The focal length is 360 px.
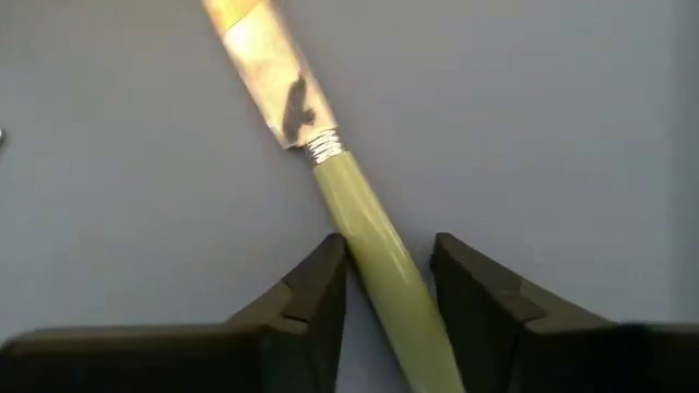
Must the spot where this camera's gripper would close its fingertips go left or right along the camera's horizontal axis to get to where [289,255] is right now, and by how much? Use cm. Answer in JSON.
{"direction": "left", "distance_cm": 2.7}

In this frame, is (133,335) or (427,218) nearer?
(133,335)

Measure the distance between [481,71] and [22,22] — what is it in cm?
15.3

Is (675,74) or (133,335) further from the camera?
(675,74)

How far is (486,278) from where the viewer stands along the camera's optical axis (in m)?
0.073

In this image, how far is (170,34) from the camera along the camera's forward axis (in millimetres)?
117

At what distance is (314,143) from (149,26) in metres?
0.072

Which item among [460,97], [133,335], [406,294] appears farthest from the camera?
[460,97]

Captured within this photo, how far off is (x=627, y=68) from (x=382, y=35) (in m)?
0.083

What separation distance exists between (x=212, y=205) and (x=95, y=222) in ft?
0.113

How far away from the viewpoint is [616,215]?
107 mm

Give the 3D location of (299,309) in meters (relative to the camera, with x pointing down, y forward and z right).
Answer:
(0.020, 0.061, -0.008)

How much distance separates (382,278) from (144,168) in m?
0.079

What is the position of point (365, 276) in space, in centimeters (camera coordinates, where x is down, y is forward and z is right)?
(2.2, 9.6, 0.5)

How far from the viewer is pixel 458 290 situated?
0.270ft

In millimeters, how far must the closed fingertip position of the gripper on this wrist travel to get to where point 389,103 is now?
48

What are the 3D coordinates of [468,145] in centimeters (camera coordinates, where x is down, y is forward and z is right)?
(-1.5, 11.1, 3.8)

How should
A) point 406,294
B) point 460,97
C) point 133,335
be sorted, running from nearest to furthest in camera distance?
point 133,335 → point 406,294 → point 460,97

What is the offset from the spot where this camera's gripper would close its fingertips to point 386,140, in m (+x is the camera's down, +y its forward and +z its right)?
(-0.035, 0.001, 0.002)

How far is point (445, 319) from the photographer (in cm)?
9.2

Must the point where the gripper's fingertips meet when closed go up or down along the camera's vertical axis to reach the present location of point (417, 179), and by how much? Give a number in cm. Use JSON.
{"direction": "up", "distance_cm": 2.3}

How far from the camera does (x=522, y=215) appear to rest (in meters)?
0.106

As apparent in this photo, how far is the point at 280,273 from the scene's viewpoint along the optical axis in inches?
4.00

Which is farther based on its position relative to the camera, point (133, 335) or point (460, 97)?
point (460, 97)

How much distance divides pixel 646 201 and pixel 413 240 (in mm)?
73

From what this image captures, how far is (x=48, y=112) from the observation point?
0.111 metres

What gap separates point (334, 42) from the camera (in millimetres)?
118
